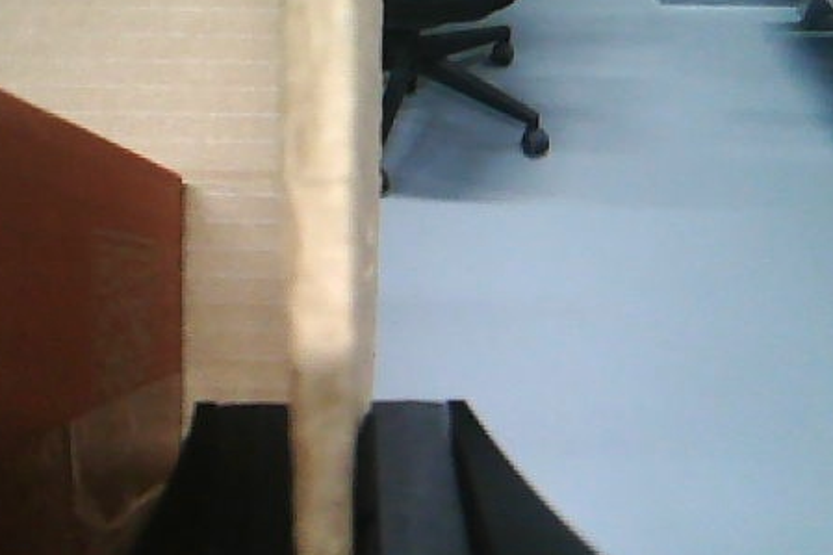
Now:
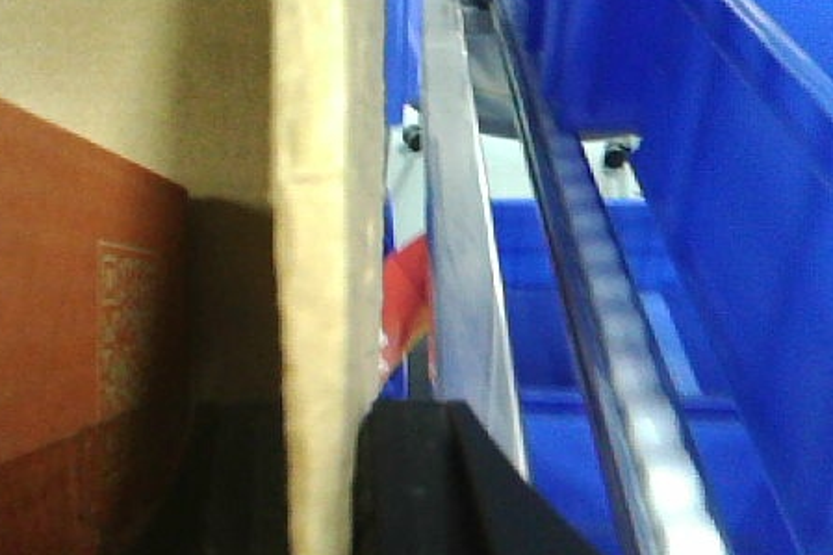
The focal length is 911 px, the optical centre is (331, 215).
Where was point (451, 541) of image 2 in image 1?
[453, 540]
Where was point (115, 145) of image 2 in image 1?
[111, 134]
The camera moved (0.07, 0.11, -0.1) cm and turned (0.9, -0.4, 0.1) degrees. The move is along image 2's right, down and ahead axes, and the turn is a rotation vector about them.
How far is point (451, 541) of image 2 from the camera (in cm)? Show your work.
Same point in image 1: (453, 540)
Lens distortion: small
Corrected for the turn = (453, 540) rotated by (-0.9, 0.4, -0.1) degrees = (461, 556)
Shift in y = 556 - 541 = 15 px
Pixels from centre = 556 - 215 = 341 px
Depth = (focal length * move down - pixels from centre * move ahead) / shift = (911 * 0.11 - 341 * (-0.1)) / 15 = (100.21 - (-34.1)) / 15 = 134.31 / 15 = 9.0 cm
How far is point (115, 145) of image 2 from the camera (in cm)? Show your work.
Same point in image 1: (111, 134)
Lens distortion: small
Corrected for the turn = (111, 134) rotated by (-0.9, 0.4, -0.1) degrees = (118, 149)
Shift in y = 149 - 145 = 4 px, too small to triangulate
Depth by eye ≈ 27.7 cm
